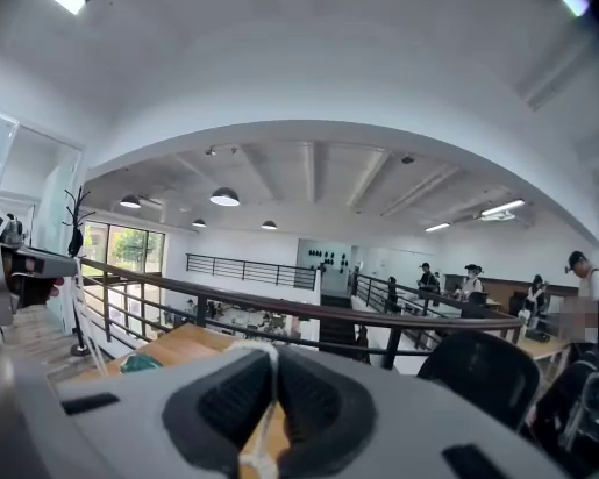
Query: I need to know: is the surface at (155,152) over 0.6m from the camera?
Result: yes
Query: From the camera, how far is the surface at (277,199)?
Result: approx. 6.33m
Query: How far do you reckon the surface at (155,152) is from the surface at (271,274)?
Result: approx. 5.59m
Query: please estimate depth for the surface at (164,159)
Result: approx. 3.54m
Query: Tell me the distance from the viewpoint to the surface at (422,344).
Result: approx. 2.14m
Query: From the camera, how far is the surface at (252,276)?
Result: approx. 6.44m
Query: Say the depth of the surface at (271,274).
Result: approx. 6.42m
